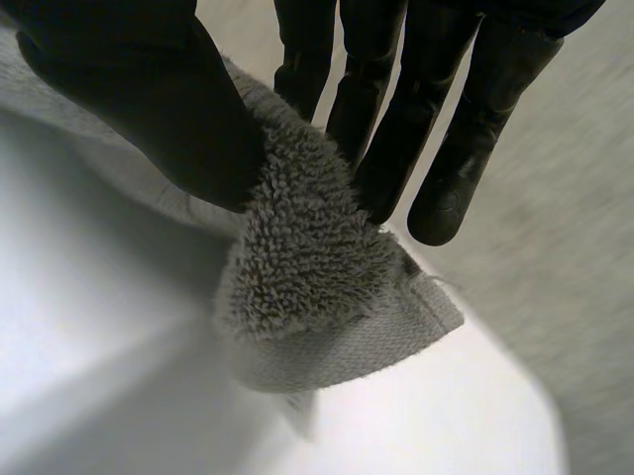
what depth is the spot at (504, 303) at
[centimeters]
61.0 centimeters
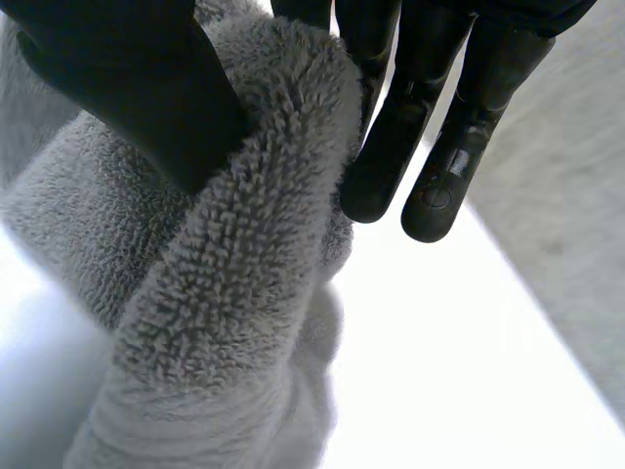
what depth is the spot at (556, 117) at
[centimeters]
58.6 centimeters
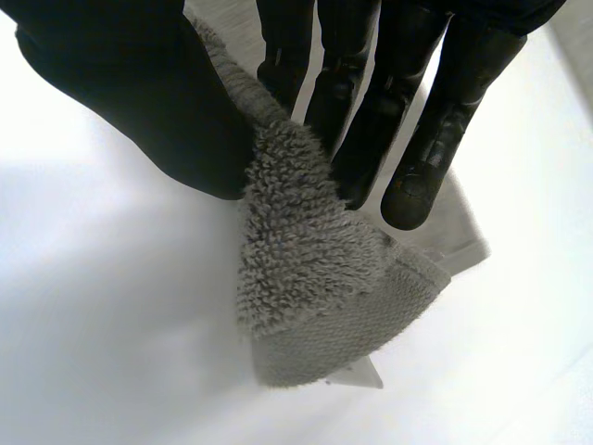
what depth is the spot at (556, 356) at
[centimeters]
41.1 centimeters
